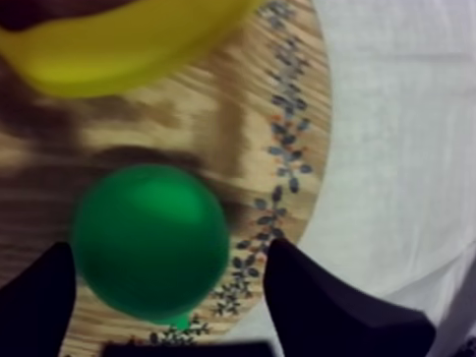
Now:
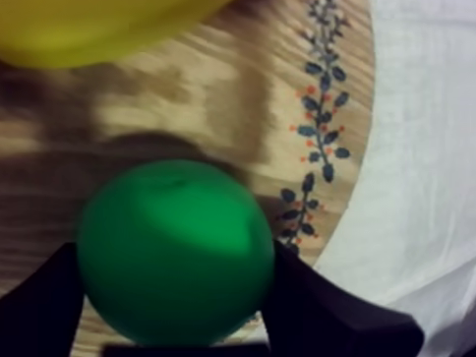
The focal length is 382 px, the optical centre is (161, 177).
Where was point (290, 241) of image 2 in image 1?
[264, 243]
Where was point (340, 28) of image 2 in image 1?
[301, 67]
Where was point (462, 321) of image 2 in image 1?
[438, 329]
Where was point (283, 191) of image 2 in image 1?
[256, 200]
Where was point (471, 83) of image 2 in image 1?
[426, 108]
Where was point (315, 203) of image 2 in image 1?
[283, 210]
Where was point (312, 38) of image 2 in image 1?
[278, 76]
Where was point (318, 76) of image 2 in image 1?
[283, 106]
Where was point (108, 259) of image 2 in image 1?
[117, 241]
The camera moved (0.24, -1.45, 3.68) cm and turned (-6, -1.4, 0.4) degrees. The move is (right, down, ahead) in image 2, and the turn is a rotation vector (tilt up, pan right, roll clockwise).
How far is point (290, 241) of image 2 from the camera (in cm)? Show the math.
Same point in image 1: (264, 243)
Lens distortion: too large to triangulate
Depth ≈ 16.7 cm
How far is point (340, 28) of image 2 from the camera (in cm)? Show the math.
Same point in image 1: (301, 67)
Lens distortion: too large to triangulate
Depth ≈ 13.3 cm
